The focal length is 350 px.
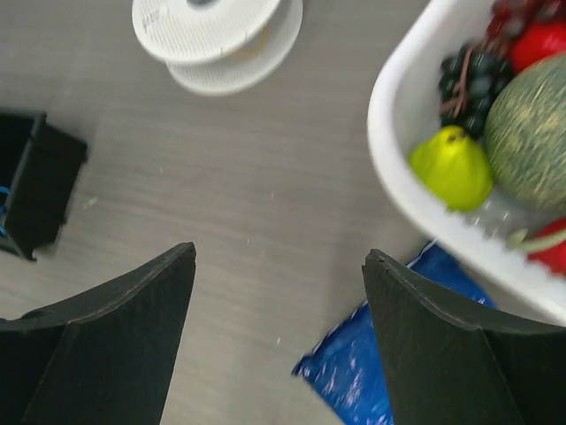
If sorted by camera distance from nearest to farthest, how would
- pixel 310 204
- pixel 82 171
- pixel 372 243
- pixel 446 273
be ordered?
1. pixel 446 273
2. pixel 372 243
3. pixel 310 204
4. pixel 82 171

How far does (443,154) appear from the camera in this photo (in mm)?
257

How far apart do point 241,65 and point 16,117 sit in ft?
0.956

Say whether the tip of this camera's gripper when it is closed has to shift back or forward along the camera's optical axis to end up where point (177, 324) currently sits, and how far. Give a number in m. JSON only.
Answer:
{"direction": "back", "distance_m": 0.021}

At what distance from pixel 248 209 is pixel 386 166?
20.9 cm

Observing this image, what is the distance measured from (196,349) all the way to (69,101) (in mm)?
408

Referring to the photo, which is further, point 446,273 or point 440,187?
point 446,273

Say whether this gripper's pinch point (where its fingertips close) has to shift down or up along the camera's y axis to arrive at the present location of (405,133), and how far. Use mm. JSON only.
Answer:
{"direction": "up", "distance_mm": 80}

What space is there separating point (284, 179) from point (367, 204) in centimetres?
9.6

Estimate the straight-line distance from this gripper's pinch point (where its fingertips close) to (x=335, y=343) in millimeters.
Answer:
172

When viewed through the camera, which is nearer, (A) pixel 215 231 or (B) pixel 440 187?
(B) pixel 440 187

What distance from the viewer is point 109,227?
1.445ft

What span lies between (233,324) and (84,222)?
0.816ft

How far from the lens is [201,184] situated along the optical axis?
1.366 feet

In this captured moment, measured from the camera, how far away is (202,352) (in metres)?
0.371

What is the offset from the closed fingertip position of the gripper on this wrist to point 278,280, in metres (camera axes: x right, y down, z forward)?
(-0.004, 0.054, 0.216)

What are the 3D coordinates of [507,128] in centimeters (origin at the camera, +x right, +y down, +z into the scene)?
(16.0, -6.0, 24.6)

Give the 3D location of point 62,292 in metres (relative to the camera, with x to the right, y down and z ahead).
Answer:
(-0.284, 0.103, 0.439)

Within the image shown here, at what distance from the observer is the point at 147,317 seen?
10.0cm

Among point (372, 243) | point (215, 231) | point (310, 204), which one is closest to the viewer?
point (372, 243)

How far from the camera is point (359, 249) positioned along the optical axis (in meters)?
0.349

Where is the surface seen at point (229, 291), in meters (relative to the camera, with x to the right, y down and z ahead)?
(-0.060, 0.087, 0.378)

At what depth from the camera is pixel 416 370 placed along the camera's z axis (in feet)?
0.301

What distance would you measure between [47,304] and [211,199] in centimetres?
26.0

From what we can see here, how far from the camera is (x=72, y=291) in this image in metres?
0.435

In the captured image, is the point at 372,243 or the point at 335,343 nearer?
the point at 335,343

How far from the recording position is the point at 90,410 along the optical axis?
0.246 ft
